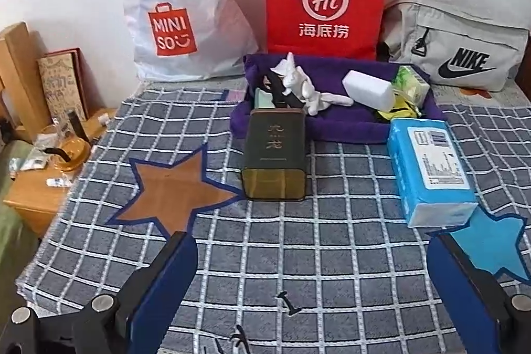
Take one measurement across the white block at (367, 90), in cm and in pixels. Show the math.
Real span ≈ 8.9 cm
Edge pixels: (342, 82), (394, 99)
Apparent span = √((394 − 342)² + (99 − 82)²) = 55 px
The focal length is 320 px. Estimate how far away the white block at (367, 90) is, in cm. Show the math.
Distance = focal length × real span / apparent span = 320 × 8.9 / 55 = 51.8 cm
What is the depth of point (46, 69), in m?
0.679
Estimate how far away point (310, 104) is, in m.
0.520
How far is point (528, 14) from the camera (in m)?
0.681
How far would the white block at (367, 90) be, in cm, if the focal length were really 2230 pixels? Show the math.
Distance = focal length × real span / apparent span = 2230 × 8.9 / 55 = 360.9 cm
